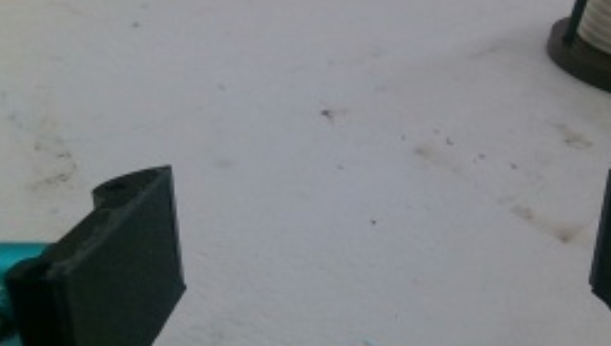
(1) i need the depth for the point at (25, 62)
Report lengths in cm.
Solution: 29.2
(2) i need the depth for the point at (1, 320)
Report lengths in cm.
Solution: 7.2
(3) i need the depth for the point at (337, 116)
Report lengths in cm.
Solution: 25.5
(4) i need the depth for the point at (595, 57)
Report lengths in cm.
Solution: 29.2
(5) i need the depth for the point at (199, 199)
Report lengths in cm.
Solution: 20.2
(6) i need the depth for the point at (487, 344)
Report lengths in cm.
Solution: 14.9
